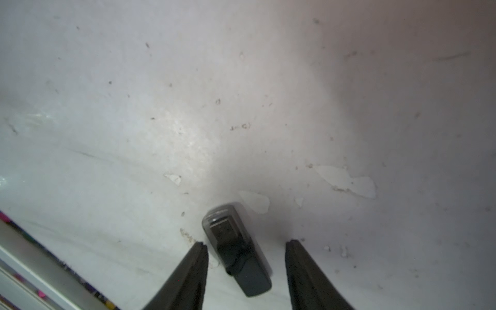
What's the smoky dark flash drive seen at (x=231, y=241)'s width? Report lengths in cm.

I'd say 2.0 cm.

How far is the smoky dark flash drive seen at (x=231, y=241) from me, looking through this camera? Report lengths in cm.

It's 9.2 cm away.

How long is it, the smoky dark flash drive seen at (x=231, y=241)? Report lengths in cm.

Probably 5.5 cm.

